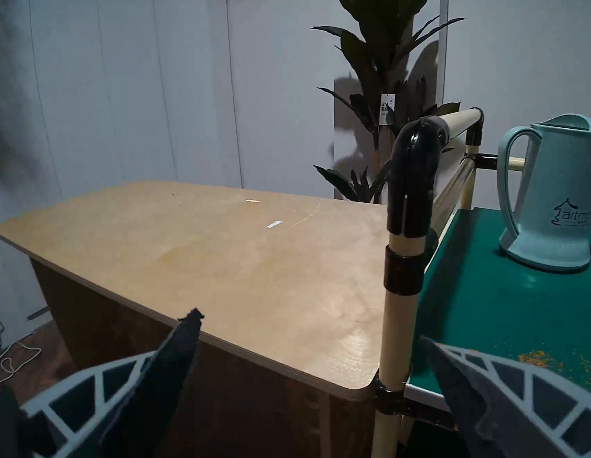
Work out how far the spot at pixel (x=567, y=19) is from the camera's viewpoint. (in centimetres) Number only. 117.9
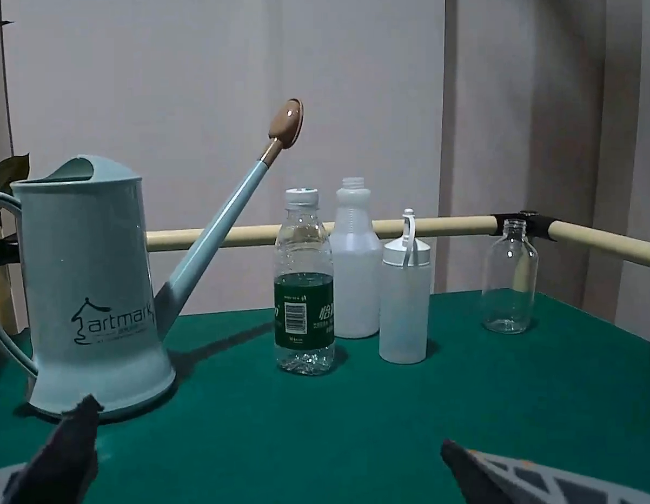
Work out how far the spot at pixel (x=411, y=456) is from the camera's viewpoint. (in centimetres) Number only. 38.8
